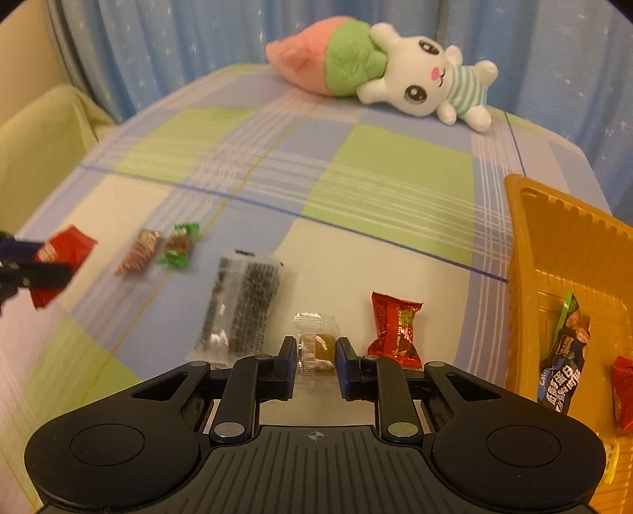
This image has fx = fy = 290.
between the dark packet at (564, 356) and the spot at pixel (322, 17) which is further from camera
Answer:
the spot at pixel (322, 17)
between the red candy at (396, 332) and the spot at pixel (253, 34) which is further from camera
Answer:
the spot at pixel (253, 34)
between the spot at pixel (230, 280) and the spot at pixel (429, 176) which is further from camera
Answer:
the spot at pixel (429, 176)
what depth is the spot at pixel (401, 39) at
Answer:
29 centimetres
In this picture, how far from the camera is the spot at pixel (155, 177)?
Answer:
30 centimetres
